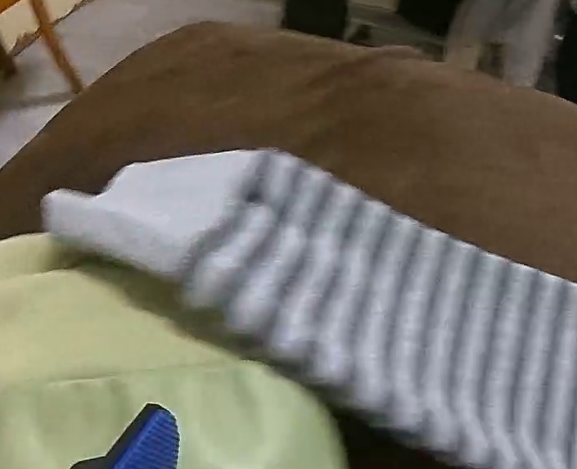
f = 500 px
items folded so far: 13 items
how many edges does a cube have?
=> twelve edges
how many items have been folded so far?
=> 13 items have been folded so far.
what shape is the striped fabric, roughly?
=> it's a long strip that runs off the right side of the photo.
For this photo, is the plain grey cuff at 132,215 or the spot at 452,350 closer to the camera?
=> the plain grey cuff
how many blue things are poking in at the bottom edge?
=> just one
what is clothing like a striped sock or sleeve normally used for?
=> it's worn to cover part of the body and keep it warm.
